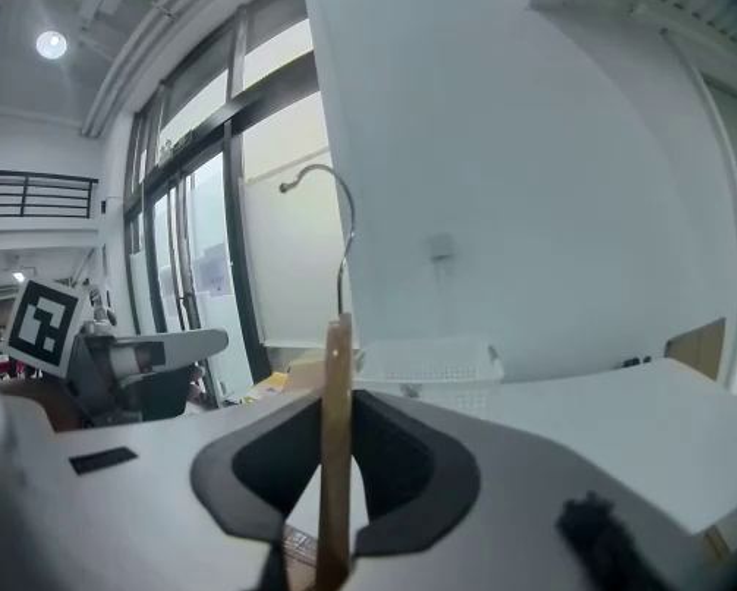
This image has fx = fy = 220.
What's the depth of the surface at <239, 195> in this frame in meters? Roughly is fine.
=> Approximately 1.4 m.
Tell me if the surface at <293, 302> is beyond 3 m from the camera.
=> No.
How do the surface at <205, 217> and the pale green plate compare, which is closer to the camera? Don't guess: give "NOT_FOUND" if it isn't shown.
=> NOT_FOUND
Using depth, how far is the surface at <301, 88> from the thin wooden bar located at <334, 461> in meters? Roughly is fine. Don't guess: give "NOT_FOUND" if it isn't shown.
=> roughly 1.9 m
